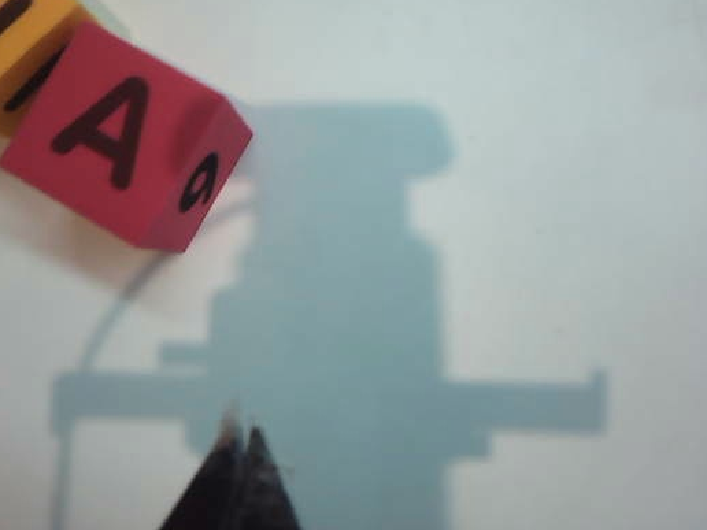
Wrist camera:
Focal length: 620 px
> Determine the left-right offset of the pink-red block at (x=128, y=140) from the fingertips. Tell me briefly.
0.044 meters to the left.
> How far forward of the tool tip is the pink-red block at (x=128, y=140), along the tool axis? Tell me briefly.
The pink-red block at (x=128, y=140) is 0.100 meters ahead.
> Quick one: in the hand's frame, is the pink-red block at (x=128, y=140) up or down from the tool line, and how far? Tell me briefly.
Approximately 0.002 meters up.
